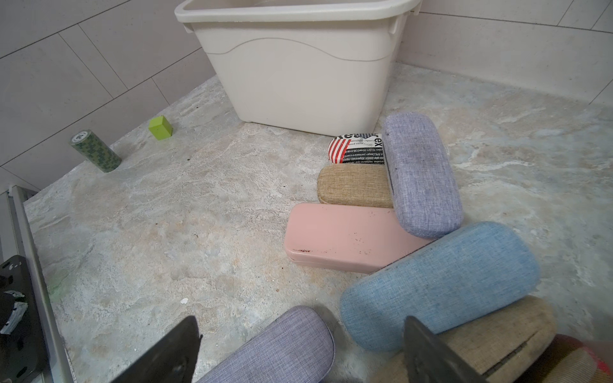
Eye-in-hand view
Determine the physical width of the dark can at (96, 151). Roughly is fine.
41 millimeters
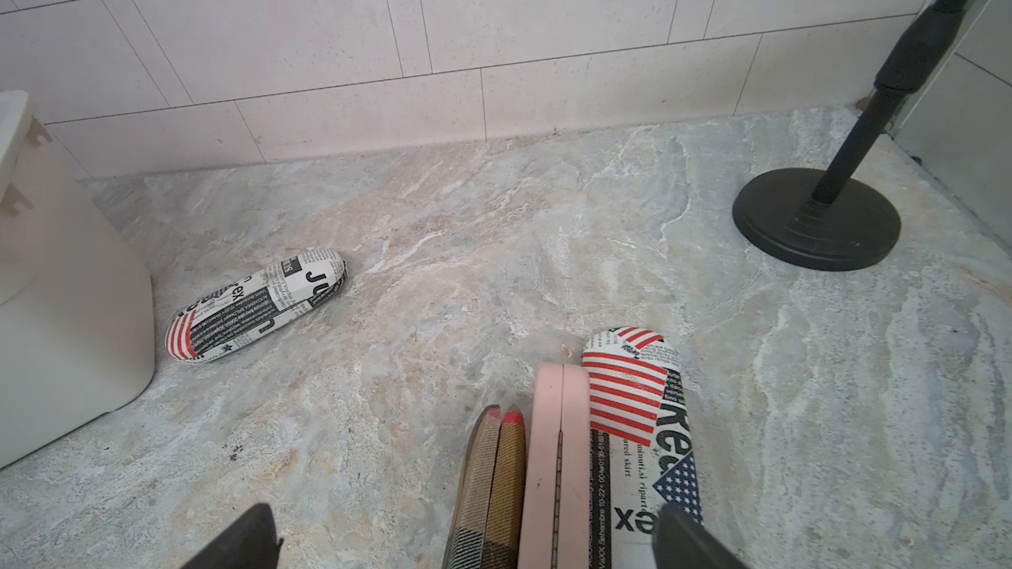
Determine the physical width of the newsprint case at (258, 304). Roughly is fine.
54 millimeters
